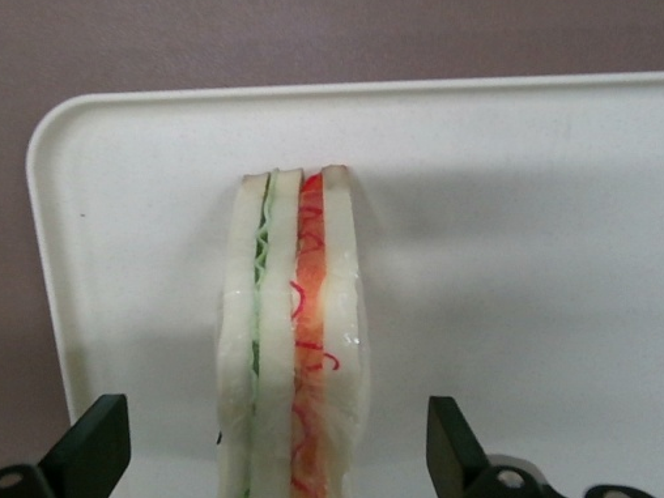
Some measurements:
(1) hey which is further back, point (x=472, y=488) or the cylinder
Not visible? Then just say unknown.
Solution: unknown
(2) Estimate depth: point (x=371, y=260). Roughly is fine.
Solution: 232 mm
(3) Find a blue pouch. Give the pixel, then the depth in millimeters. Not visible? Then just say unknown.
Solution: unknown
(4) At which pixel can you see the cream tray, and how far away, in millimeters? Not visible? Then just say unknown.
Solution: (x=552, y=249), 230 mm
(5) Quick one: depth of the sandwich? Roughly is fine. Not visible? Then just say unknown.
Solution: 164 mm
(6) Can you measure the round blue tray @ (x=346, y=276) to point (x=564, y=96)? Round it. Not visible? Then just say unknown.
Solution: unknown
